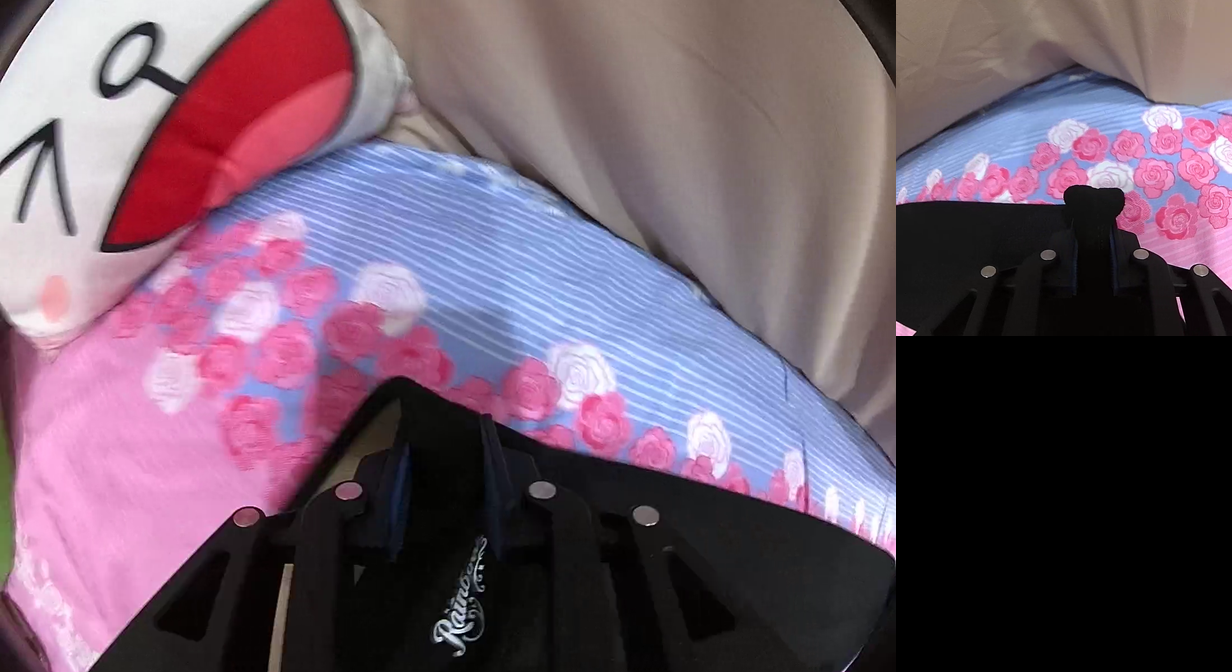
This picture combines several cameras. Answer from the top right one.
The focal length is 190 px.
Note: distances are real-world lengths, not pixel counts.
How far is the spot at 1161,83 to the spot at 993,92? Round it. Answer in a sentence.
The 3D distance between the spot at 1161,83 and the spot at 993,92 comes to 7 inches.
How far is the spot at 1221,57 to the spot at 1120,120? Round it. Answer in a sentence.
The 3D distance between the spot at 1221,57 and the spot at 1120,120 comes to 5 inches.
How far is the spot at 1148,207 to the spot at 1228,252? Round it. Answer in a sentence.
The 3D distance between the spot at 1148,207 and the spot at 1228,252 comes to 3 inches.
